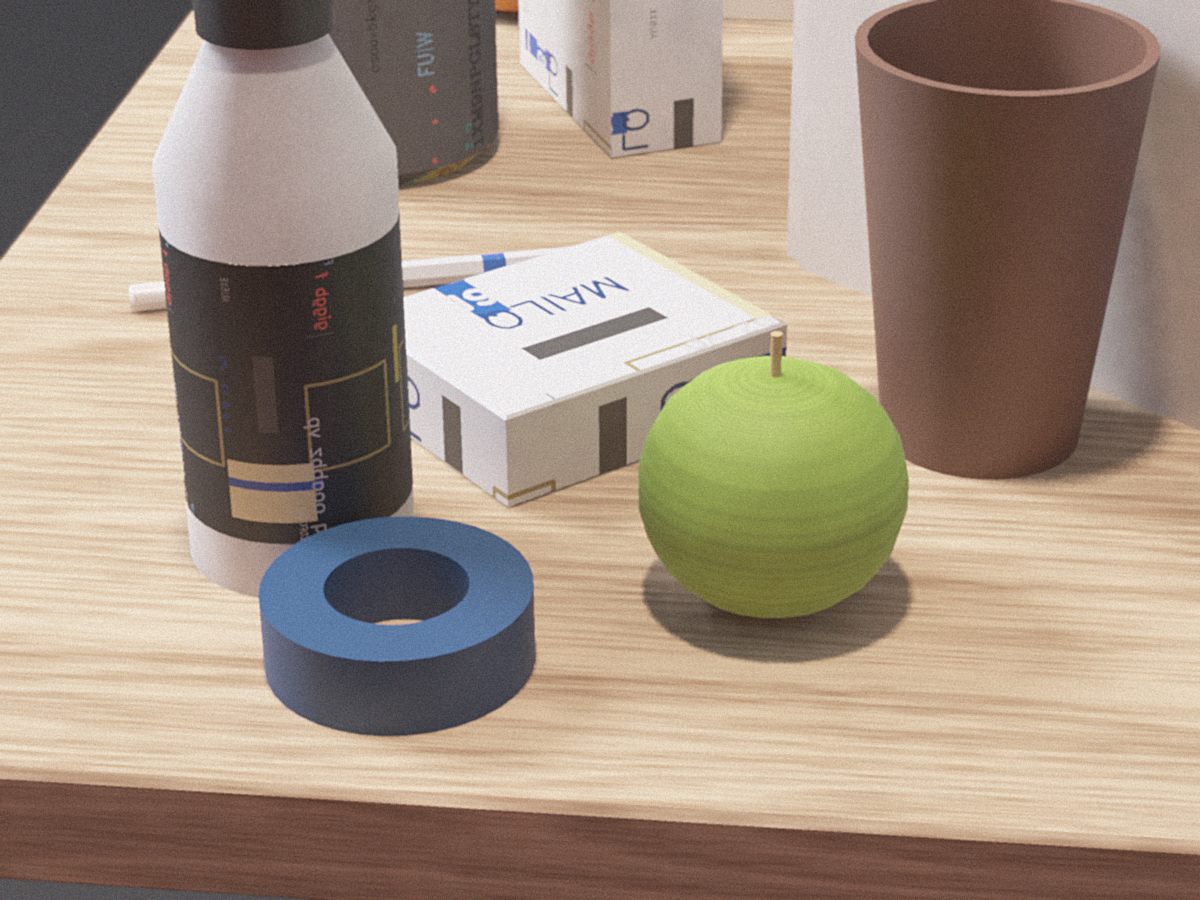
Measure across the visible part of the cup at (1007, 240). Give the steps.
True size ≈ 6.0 cm
Opposite edges: (868, 240), (1120, 240)
Apparent size = 1120 - 868 = 252 px
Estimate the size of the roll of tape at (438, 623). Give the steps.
True size ≈ 5.9 cm
Opposite edges: (261, 631), (534, 620)
Apparent size = √((534 - 261)² + (631 - 620)²) = 273 px
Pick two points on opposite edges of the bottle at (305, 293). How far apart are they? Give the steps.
True size ≈ 5.2 cm
Opposite edges: (166, 302), (403, 288)
Apparent size = √((403 - 166)² + (302 - 288)²) = 237 px
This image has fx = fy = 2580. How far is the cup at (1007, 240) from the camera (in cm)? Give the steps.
Depth = focal length × true size / apparent size = 2580 × 6.0 / 252 = 61.4 cm
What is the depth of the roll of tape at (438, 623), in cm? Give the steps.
Depth = focal length × true size / apparent size = 2580 × 5.9 / 273 = 55.8 cm
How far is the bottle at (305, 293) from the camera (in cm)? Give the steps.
Depth = focal length × true size / apparent size = 2580 × 5.2 / 237 = 56.6 cm
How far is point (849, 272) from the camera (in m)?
0.738
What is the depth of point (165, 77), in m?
0.896
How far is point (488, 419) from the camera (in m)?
0.626
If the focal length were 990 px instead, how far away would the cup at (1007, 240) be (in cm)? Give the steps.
Depth = focal length × true size / apparent size = 990 × 6.0 / 252 = 23.6 cm
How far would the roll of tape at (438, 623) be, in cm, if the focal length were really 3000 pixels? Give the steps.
Depth = focal length × true size / apparent size = 3000 × 5.9 / 273 = 64.8 cm
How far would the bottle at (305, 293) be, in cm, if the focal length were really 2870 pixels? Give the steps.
Depth = focal length × true size / apparent size = 2870 × 5.2 / 237 = 63.0 cm
